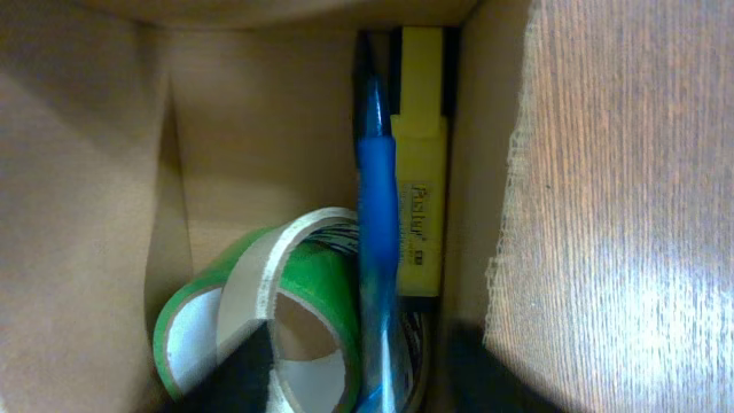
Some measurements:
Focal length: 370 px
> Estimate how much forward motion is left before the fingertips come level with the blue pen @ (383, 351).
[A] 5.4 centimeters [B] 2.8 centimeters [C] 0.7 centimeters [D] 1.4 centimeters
[B] 2.8 centimeters
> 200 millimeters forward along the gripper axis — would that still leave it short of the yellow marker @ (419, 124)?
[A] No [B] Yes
[A] No
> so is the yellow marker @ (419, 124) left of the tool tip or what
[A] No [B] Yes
[A] No
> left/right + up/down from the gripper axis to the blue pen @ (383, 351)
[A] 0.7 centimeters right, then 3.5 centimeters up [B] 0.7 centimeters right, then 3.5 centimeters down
[B] 0.7 centimeters right, then 3.5 centimeters down
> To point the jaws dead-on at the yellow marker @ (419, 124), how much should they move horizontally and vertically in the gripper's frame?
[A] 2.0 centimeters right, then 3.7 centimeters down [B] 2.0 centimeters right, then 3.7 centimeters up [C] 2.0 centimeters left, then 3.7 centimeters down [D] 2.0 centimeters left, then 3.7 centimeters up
[B] 2.0 centimeters right, then 3.7 centimeters up
